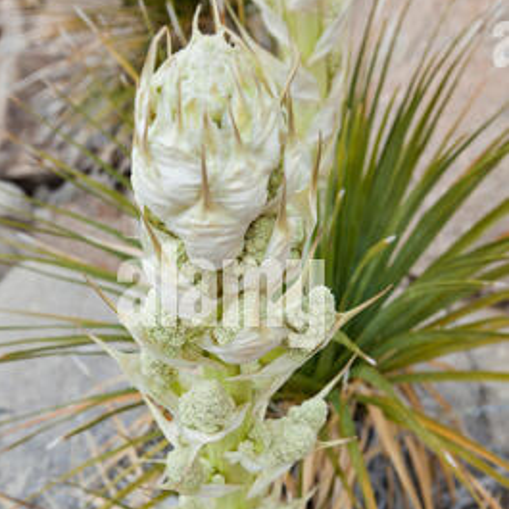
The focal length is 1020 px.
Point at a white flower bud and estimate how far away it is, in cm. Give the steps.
Position in the image: (208, 145)
Edges: (202, 266), (214, 35)
Size in the image = sqrt((214 - 202)^2 + (266 - 35)^2) = 231 px
Real size: about 18.7 cm
Distance = focal length * real size / size in the image = 1020 * 18.7 / 231 = 82.6 cm
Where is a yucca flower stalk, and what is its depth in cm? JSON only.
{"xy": [227, 315], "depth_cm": 91.7}
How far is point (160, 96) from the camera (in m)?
0.848
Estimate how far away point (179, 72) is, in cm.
82.8
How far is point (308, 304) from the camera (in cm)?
93.2
